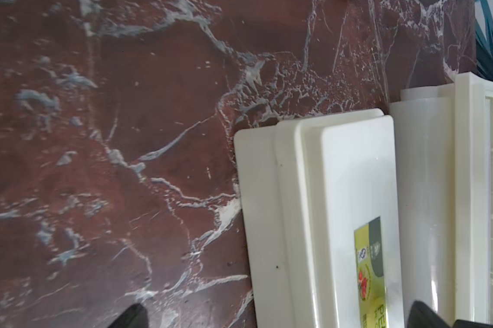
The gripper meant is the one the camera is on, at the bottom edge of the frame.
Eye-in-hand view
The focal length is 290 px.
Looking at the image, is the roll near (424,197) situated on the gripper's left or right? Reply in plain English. To center on the roll near (424,197), the arm must translate right.
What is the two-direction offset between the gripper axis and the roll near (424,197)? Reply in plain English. To line the gripper up with the roll near (424,197) in its own frame, it should move 16.7 cm right and 10.6 cm down.
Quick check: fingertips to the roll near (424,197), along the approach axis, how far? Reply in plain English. To be level with the roll near (424,197), the gripper must still advance 20.9 cm.
